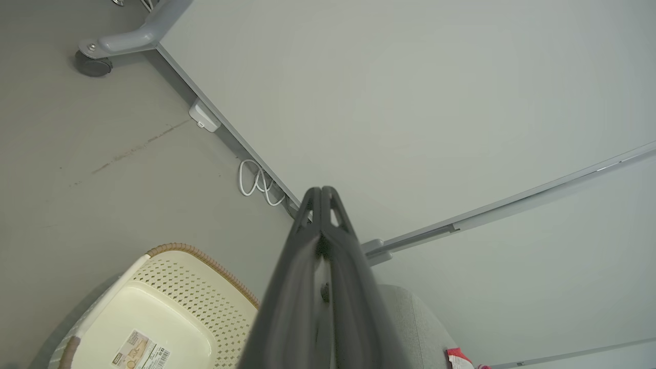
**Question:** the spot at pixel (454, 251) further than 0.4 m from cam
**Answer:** Yes

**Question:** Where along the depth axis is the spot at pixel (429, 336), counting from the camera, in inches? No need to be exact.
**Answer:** It's about 24 in away.

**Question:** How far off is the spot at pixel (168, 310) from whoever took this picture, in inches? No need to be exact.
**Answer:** Estimated at 18 in.

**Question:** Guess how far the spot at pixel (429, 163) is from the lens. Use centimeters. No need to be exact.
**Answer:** Maybe 76 cm.

